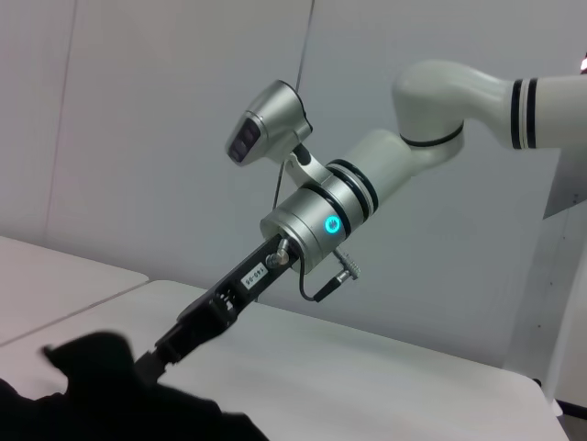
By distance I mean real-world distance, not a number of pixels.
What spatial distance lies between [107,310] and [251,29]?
1.480ft

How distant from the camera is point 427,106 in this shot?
0.48 meters

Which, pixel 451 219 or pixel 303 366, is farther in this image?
pixel 451 219

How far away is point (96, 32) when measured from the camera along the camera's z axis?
88.1 cm

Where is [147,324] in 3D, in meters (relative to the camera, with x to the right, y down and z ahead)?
(-0.171, 0.124, 0.686)

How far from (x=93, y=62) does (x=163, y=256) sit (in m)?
0.33

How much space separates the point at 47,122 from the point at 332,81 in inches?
18.36

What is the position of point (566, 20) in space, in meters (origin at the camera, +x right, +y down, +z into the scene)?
(0.369, -0.268, 0.745)

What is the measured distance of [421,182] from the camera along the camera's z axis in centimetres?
80.6

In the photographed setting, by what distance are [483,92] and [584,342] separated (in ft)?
6.63

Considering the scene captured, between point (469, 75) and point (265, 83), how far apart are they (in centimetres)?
41.9

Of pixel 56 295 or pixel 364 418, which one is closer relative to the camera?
pixel 364 418

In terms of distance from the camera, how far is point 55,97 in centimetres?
90.6

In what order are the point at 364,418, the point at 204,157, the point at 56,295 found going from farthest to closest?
the point at 204,157 → the point at 56,295 → the point at 364,418

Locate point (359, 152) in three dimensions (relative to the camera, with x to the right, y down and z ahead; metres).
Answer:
(0.065, -0.064, 0.499)

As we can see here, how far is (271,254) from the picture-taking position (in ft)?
1.48

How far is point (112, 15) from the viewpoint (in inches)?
34.37

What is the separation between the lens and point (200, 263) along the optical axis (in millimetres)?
890

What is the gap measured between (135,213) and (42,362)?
39.2 centimetres

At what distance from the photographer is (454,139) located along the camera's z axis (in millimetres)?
510

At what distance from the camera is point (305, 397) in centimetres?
57.4

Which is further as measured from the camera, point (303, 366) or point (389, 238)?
point (389, 238)

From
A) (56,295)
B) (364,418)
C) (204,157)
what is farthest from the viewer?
(204,157)
